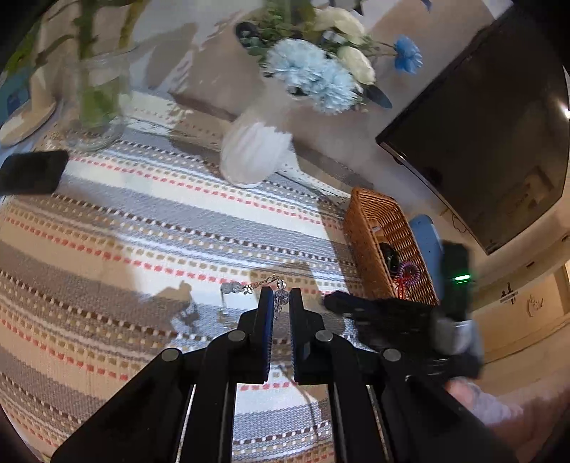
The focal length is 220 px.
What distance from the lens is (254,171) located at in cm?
28.4

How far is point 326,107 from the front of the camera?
19.7cm

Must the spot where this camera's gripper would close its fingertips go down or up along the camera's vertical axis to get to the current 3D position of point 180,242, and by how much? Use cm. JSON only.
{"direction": "up", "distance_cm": 2.9}

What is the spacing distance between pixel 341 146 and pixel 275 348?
1.274 feet

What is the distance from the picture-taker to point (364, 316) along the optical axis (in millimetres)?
183

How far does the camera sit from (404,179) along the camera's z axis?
1.612 feet

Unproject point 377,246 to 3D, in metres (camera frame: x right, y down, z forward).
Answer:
(0.142, 0.015, 0.311)

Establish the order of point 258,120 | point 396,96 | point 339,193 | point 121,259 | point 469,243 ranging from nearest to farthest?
point 121,259 → point 258,120 → point 396,96 → point 339,193 → point 469,243

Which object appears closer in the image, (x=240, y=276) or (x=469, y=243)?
(x=240, y=276)

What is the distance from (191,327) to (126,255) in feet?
0.35

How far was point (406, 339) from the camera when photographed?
14.1 centimetres

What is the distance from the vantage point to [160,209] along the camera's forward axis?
0.24 metres

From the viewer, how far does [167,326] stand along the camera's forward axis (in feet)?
0.61

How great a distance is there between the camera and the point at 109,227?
19.3cm

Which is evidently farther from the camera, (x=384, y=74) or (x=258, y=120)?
(x=384, y=74)

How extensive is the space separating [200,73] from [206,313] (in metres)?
0.36

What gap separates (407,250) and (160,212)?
1.517ft

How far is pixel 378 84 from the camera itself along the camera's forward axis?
10.58 inches

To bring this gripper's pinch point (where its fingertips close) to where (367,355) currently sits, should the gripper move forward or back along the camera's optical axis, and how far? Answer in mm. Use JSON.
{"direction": "back", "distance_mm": 64}

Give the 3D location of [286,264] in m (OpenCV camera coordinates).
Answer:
(0.003, 0.038, 0.299)

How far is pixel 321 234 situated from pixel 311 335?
295mm

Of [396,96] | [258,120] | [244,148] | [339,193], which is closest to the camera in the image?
[258,120]

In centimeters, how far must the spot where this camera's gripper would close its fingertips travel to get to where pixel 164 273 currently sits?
15.2

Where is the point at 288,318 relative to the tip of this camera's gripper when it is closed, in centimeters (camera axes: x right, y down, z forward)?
(0.6, 6.7, 13.0)

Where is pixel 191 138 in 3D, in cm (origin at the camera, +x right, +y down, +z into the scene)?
(-15.2, -16.1, 31.1)

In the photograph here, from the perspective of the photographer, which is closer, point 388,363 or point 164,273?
point 388,363

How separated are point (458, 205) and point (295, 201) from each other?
40.5 centimetres
